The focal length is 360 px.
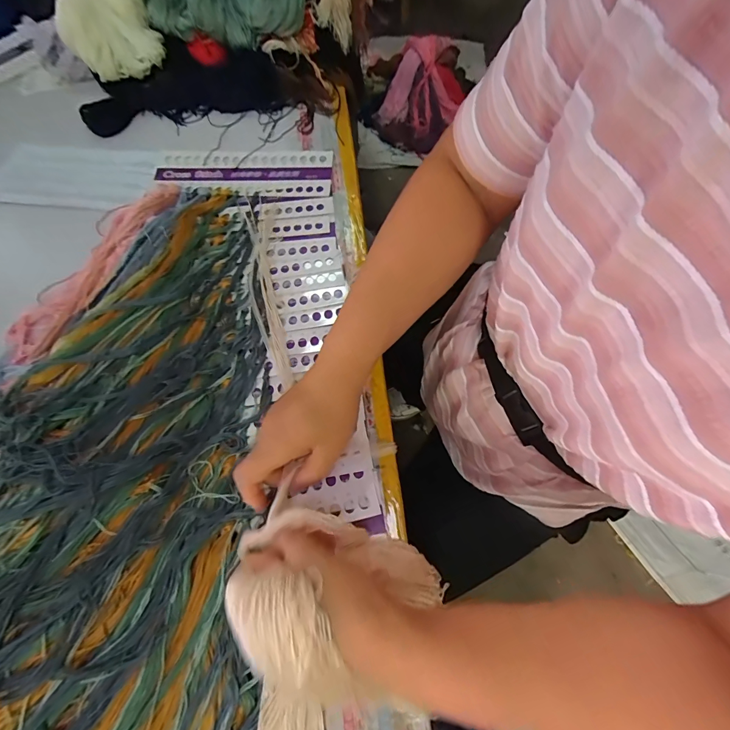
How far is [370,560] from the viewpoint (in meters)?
0.288

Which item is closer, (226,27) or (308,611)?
(308,611)

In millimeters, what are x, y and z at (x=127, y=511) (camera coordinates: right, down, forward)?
(-194, 120, 294)

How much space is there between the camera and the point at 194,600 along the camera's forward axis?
0.291 m

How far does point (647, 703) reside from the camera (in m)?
0.184

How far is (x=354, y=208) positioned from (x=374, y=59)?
4.514ft

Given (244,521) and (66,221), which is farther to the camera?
(66,221)

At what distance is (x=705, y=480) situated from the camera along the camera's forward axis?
181 mm

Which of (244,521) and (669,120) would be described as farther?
(244,521)

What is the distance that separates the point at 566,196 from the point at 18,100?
0.759 m

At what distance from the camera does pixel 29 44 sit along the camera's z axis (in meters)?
0.569

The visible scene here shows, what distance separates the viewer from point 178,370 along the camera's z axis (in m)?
0.353

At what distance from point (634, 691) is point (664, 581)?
2.897 feet

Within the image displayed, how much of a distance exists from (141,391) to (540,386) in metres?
0.356

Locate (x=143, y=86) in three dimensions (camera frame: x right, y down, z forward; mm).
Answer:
(-325, -408, 527)

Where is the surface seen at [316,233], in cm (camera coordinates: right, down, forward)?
(-6.1, -16.5, 45.3)

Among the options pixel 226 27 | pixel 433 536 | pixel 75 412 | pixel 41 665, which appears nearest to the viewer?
pixel 41 665

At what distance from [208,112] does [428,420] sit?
77.8 centimetres

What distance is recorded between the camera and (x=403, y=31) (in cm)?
159.3

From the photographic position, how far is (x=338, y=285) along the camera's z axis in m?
0.421

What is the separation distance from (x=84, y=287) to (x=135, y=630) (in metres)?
0.352

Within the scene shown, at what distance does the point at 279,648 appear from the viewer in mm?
210

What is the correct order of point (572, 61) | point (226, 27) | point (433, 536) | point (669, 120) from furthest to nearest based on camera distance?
point (226, 27)
point (433, 536)
point (572, 61)
point (669, 120)
